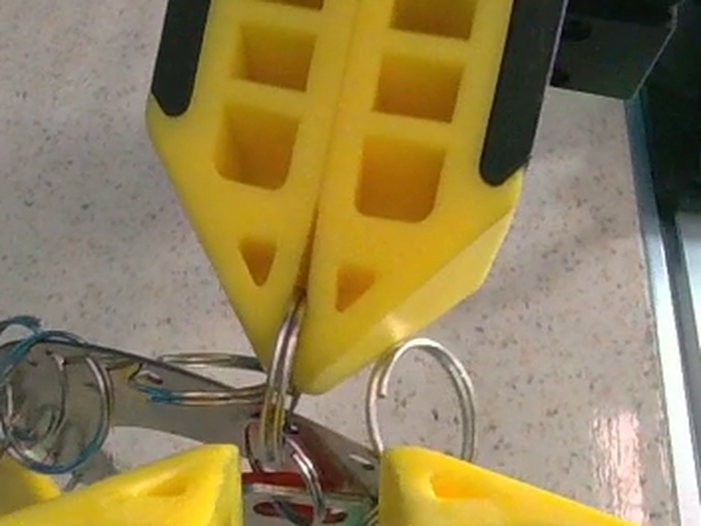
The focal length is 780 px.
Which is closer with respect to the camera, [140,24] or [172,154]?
[172,154]

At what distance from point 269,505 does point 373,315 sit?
3.8 cm

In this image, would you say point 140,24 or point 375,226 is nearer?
point 375,226

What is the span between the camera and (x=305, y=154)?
99mm

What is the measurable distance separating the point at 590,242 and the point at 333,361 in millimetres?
326

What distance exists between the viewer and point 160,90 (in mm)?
101

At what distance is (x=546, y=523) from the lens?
74mm

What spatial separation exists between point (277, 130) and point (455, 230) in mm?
27

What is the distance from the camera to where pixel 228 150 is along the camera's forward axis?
104mm

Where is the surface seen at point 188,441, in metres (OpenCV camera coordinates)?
(-0.070, 0.076, 0.336)

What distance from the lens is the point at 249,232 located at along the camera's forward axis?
0.099m

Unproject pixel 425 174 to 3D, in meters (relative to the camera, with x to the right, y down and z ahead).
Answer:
(0.010, -0.012, 0.101)

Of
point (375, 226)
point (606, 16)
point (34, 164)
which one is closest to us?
point (375, 226)

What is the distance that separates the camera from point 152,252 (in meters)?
0.391

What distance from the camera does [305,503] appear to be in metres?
0.116

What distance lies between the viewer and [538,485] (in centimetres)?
33.2

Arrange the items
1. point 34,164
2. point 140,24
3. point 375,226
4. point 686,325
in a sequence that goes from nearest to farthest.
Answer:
point 375,226
point 686,325
point 34,164
point 140,24

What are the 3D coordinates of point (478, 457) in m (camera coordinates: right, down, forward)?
(0.053, 0.081, 0.337)

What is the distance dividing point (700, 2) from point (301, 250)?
0.374 m

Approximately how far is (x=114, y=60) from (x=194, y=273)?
172 millimetres

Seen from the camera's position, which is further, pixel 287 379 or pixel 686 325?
pixel 686 325

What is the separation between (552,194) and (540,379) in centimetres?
10.9

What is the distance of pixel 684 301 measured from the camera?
0.382 metres
